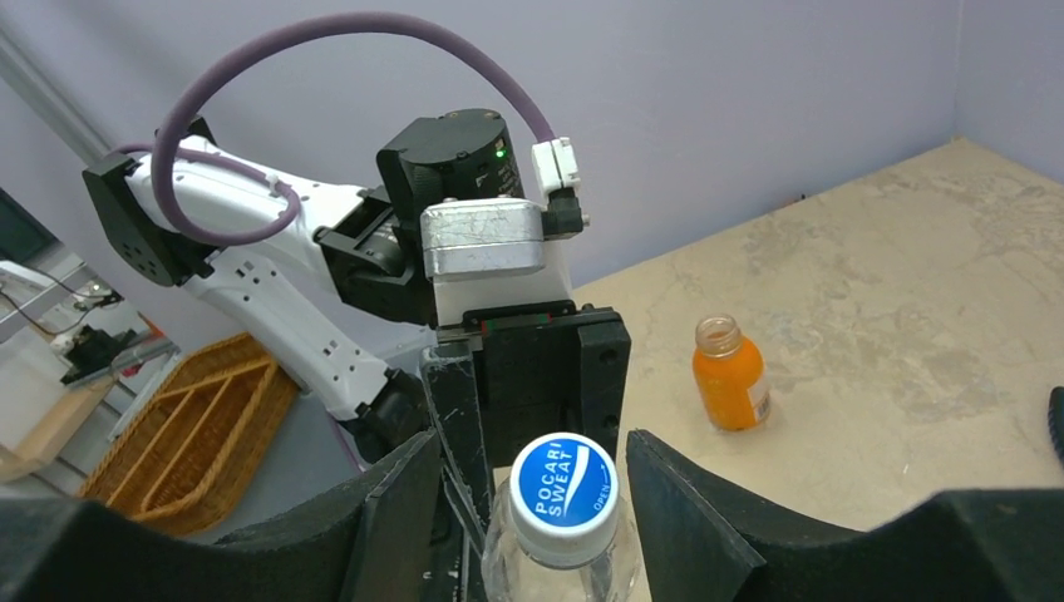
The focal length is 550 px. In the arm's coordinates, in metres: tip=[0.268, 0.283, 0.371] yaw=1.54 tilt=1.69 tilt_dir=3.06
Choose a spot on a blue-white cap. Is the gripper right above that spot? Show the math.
Blue-white cap: at (563, 473)
Spot straight below the gripper: (540, 453)
Gap right in the image ≈ 0.005 m
Gap up in the image ≈ -0.006 m
Image right, in the arm's axes = (cos(yaw), sin(yaw)) = (cos(1.54), sin(1.54)) = (0.031, 1.000)
Image up, in the arm's axes = (-sin(yaw), cos(yaw)) = (-1.000, 0.031)
Move = gap right × image right + gap up × image up = 0.005 × (0.031, 1.000) + (-0.006) × (-1.000, 0.031) = (0.006, 0.005) m
Goal = tip + move = (0.268, 0.283) + (0.006, 0.005) = (0.274, 0.288) m
Length of the move = √(0.006² + 0.005²) = 0.008 m
Lined up (within 0.02 m)? 0.008 < 0.02, so yes
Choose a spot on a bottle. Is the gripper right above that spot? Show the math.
Bottle: at (729, 364)
Spot straight below the gripper: (540, 453)
Gap right in the image ≈ 0.084 m
Gap up in the image ≈ 0.268 m
Image right, in the arm's axes = (cos(yaw), sin(yaw)) = (cos(1.54), sin(1.54)) = (0.031, 1.000)
Image up, in the arm's axes = (-sin(yaw), cos(yaw)) = (-1.000, 0.031)
Move = gap right × image right + gap up × image up = 0.084 × (0.031, 1.000) + 0.268 × (-1.000, 0.031) = (-0.265, 0.092) m
Goal = tip + move = (0.268, 0.283) + (-0.265, 0.092) = (0.003, 0.375) m
Length of the move = √((-0.265)² + 0.092²) = 0.281 m
Lined up (within 0.02 m)? 0.281 ≥ 0.02, so no
